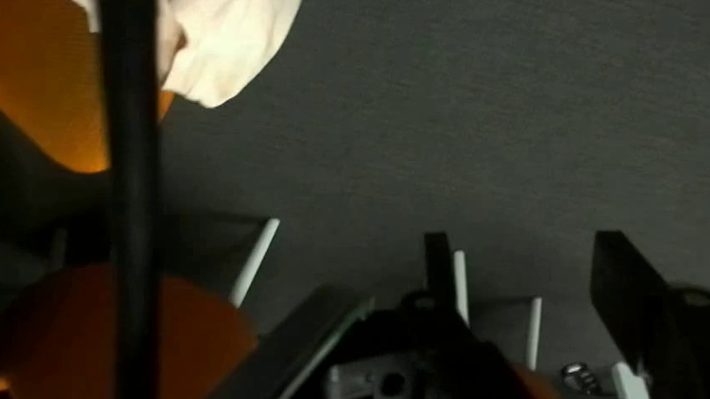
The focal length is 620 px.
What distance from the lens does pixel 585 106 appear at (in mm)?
1489

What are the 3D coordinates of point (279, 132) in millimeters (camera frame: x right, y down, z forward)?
(-189, -173, 1612)

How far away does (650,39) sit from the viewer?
134.6 cm

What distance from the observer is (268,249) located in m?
1.907

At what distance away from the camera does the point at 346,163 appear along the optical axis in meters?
1.665

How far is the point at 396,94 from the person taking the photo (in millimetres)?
1508

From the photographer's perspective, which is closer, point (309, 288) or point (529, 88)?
point (529, 88)

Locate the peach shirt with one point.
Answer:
(237, 16)

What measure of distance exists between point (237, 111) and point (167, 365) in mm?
635

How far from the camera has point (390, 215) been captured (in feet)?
5.847

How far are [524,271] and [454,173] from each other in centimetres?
47.9

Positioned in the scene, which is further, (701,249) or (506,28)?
(701,249)

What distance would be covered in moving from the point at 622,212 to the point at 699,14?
2.054 feet

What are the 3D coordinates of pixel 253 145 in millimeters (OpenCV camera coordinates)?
(-259, -141, 1645)

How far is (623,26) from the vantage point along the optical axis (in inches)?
52.46

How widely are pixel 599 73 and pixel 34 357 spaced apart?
1.335 metres

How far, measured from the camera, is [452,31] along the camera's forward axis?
138.6 centimetres
